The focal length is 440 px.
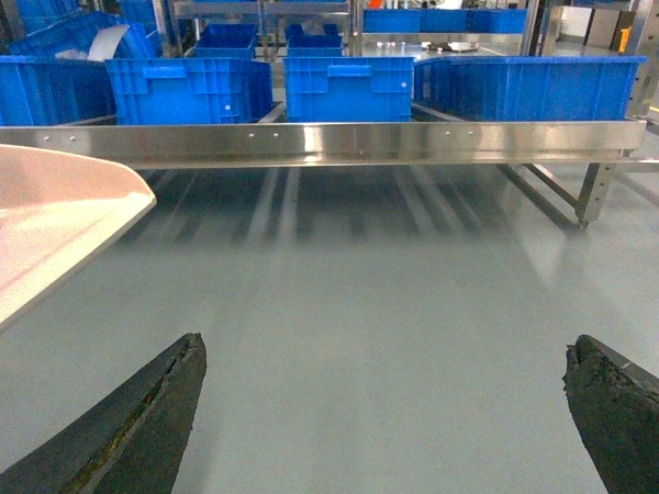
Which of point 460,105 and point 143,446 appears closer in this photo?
point 143,446

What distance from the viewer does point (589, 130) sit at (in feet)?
3.542

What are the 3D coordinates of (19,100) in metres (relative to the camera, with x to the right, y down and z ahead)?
(-0.710, -0.336, 1.028)

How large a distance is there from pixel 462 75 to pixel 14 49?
1.386 m

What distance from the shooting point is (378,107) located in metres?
1.101

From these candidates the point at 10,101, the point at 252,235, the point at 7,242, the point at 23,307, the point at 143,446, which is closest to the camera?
the point at 143,446

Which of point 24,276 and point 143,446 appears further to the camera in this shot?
point 24,276

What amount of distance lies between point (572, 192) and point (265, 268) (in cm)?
106.8

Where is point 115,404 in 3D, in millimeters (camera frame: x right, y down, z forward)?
(-37, 28, 77)

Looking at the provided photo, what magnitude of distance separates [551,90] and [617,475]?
118.9 cm

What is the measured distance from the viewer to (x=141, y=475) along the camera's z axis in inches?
2.98

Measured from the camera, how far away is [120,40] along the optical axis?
4.628 ft

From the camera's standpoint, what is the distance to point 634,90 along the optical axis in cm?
122.5

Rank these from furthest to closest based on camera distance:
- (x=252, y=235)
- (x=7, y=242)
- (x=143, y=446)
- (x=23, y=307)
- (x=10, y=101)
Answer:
(x=252, y=235), (x=10, y=101), (x=7, y=242), (x=23, y=307), (x=143, y=446)

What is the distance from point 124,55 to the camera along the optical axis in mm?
1499

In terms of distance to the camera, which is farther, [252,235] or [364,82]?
[252,235]

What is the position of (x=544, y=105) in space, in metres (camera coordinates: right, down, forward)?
(0.539, -0.355, 1.089)

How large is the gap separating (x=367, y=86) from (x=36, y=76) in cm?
75.3

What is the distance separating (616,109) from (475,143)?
1.258 ft

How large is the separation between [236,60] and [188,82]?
13.0cm

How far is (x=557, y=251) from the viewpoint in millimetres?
1235

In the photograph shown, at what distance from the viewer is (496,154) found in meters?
1.087

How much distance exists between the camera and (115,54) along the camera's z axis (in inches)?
56.48
